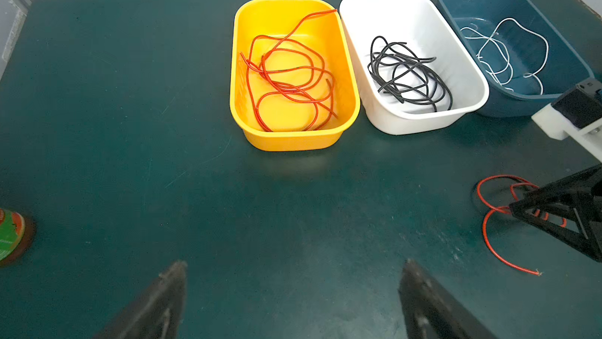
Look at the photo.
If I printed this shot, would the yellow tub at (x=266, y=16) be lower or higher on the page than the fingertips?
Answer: higher
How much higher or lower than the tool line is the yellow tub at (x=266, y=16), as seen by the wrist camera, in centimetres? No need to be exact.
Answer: 7 cm up
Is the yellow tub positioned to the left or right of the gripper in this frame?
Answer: left
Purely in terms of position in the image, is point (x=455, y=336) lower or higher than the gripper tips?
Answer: lower
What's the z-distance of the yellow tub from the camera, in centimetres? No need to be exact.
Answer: 42 cm
